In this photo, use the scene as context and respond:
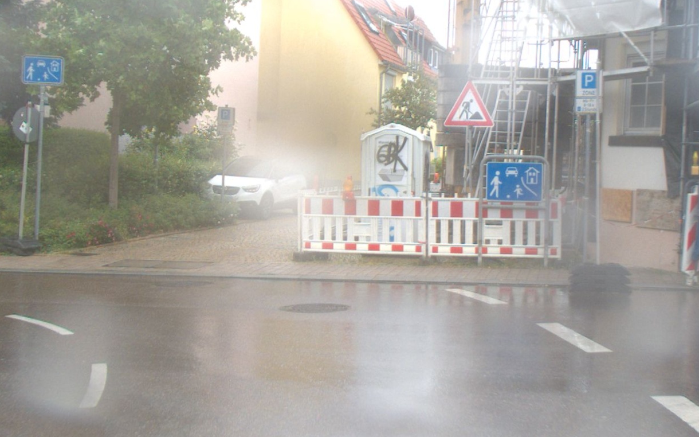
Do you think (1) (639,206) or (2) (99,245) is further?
(2) (99,245)

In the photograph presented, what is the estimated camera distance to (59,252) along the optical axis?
16.6 metres

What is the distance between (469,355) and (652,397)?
763 centimetres

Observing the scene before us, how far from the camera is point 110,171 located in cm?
2124

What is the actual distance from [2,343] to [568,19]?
10964 mm

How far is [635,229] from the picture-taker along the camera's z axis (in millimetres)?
14833

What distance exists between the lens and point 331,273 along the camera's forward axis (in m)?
14.2

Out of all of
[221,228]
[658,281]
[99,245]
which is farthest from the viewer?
[221,228]

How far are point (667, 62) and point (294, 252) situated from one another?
7.48m

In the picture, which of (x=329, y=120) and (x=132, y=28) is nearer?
(x=132, y=28)

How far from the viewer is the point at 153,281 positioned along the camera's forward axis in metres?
13.5

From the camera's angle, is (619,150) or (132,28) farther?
(132,28)

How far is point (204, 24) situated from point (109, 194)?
5.20 m

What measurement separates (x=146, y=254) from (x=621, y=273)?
8.55 meters

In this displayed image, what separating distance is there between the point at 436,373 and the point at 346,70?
113 feet

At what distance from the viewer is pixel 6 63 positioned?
16.3 m

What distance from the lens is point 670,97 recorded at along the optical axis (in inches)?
564

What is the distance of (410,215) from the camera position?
1510 cm

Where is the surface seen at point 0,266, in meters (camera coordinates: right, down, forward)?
(-5.66, 0.74, 15.46)

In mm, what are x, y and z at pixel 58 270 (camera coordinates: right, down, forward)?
(-4526, 759, 14766)

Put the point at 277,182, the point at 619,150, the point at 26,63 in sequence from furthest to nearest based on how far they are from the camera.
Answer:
the point at 277,182
the point at 26,63
the point at 619,150

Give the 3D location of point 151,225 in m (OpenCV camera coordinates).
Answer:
(-4.10, 0.13, 19.52)

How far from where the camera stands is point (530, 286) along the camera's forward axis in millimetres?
12784
